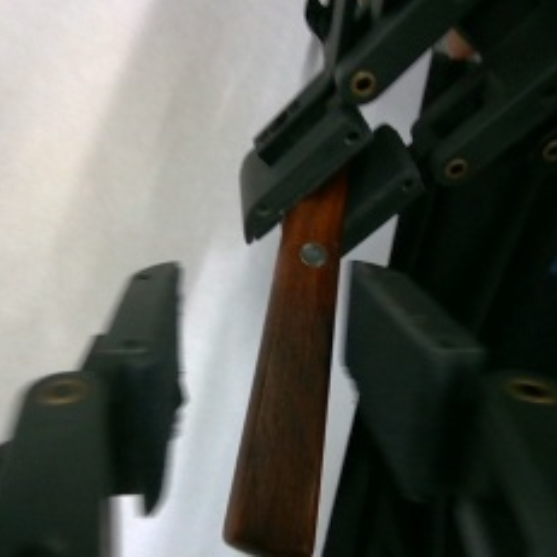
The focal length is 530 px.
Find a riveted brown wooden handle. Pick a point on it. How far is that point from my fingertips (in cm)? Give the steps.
Where the fingertips would meet: pixel (266, 302), depth ≈ 11.4 cm
Riveted brown wooden handle: pixel (276, 478), depth ≈ 8.0 cm
Forward = object depth − fingertip depth = 8.0 − 11.4 = -3.4 cm
Right of the fingertips ≈ -0.1 cm
Down from the fingertips ≈ 2.5 cm
Distance = √(forward² + right² + down²) = √((-3.4)² + (-0.1)² + 2.5²) = 4.2 cm
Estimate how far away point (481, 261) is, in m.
0.24
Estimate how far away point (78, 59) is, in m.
0.19
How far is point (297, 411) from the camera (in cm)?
8.6
